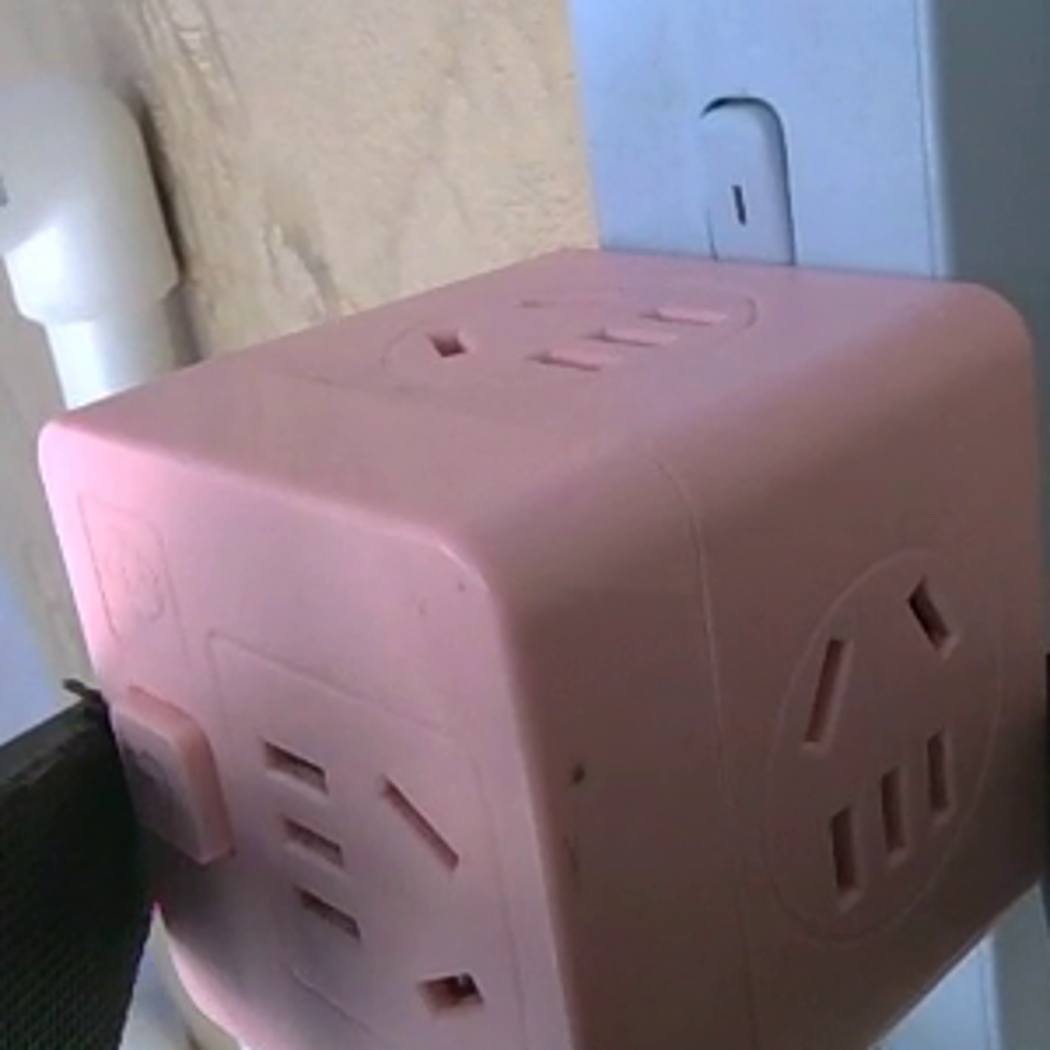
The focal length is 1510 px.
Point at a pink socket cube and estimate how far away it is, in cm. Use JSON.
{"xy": [558, 565], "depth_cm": 9.2}
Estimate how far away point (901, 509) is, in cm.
11.5
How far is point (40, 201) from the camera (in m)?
0.299
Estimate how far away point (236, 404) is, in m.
0.119
